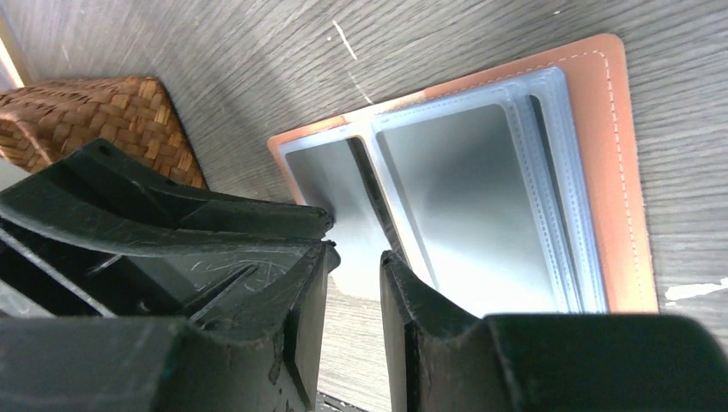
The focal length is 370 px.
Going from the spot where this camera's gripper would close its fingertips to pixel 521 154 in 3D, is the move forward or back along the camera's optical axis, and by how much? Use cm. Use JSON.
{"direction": "back", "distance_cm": 3.1}

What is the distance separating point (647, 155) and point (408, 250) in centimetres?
9.6

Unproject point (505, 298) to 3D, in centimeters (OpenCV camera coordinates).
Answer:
(5.8, 3.5, 14.8)

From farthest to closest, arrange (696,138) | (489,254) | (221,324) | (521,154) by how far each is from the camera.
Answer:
(489,254) > (521,154) > (696,138) > (221,324)

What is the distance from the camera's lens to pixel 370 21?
0.132 m

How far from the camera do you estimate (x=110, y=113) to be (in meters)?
0.219

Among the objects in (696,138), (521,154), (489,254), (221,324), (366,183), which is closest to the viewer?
(221,324)

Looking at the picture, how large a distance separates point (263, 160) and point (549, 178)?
0.155m

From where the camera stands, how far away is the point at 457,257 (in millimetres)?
152

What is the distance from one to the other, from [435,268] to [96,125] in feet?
0.680

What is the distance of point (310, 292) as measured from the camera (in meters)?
0.099

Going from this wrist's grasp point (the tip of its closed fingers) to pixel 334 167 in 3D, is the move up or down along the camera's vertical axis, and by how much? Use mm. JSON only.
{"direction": "up", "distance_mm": 39}

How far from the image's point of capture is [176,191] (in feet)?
0.583

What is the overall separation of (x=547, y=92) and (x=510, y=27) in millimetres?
22

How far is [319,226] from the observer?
7.55 inches

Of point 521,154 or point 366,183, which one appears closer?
point 521,154

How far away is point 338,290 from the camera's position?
0.241m

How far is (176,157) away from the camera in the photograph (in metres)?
0.252

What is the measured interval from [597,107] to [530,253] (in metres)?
0.053

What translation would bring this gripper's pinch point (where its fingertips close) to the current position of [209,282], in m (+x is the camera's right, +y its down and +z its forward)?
(-0.061, 0.012, 0.007)

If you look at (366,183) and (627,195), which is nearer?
(627,195)

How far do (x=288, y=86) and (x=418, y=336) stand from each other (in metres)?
0.144

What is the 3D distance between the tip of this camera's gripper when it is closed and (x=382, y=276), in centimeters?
2.6

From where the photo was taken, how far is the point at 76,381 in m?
0.030

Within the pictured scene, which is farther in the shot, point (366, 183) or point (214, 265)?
point (366, 183)

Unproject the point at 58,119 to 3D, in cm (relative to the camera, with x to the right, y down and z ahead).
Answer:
(-16.6, -5.0, 20.2)

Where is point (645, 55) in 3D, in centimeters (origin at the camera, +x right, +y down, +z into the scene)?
(7.2, -3.9, 9.2)
